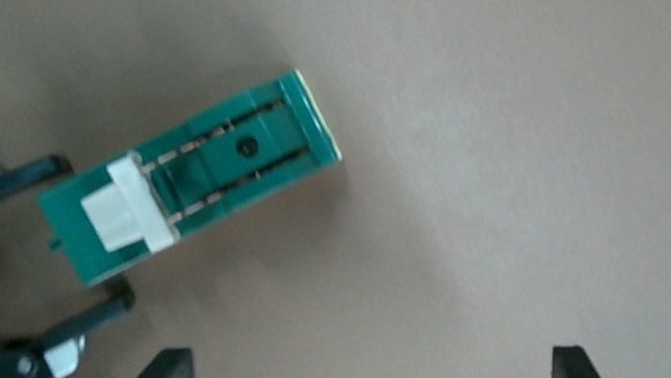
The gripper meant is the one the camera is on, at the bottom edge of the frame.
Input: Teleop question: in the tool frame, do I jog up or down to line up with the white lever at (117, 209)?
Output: Up.
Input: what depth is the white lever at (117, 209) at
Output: 23.5 cm.
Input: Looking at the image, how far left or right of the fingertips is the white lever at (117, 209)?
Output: Left: 10.2 cm.
